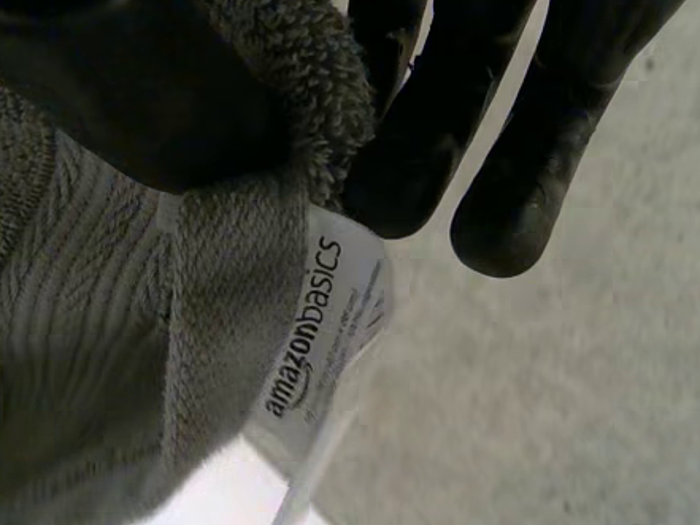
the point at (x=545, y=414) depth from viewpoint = 27.1 inches
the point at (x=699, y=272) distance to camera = 26.1 inches
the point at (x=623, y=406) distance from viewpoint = 26.7 inches
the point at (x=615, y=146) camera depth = 26.1 inches
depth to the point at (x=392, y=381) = 27.8 inches
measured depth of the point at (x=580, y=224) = 26.5 inches
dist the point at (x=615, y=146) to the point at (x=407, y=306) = 10.6 inches
